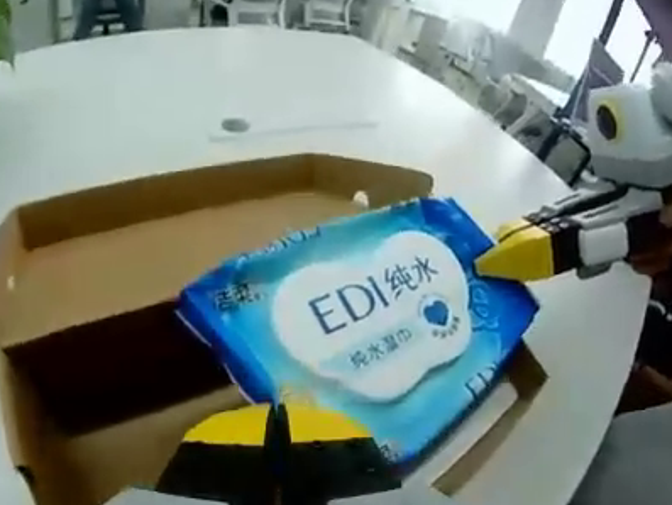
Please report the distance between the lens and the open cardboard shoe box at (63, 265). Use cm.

19.6 centimetres.

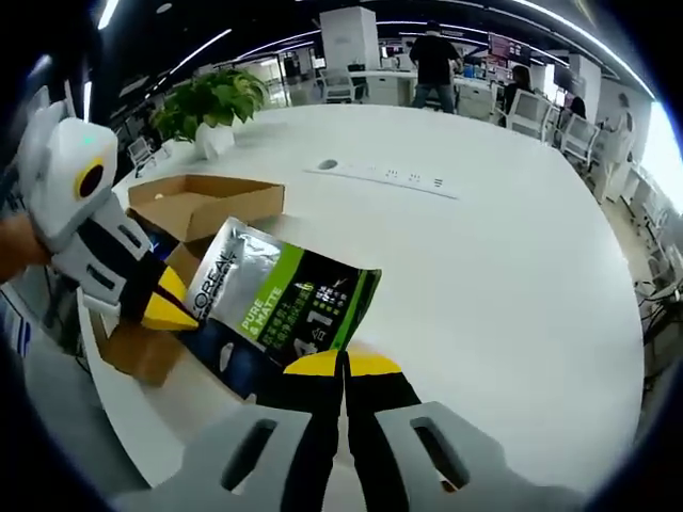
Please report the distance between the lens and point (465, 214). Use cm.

28.6 centimetres.

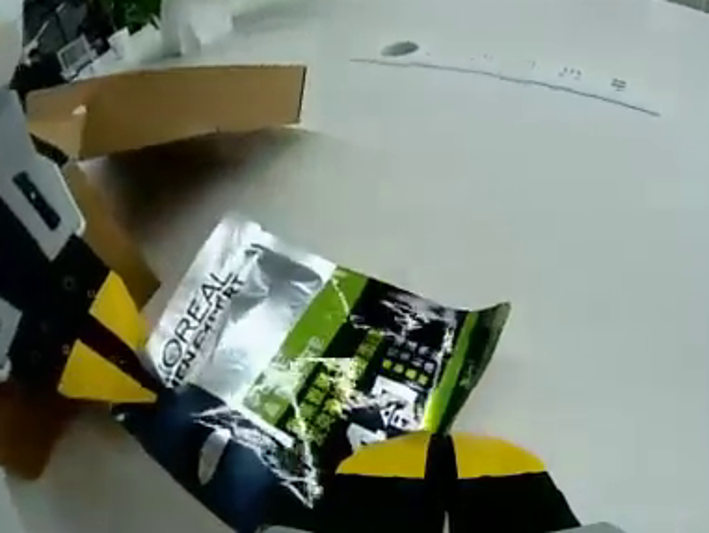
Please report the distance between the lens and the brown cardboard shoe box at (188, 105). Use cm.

18.0 centimetres.

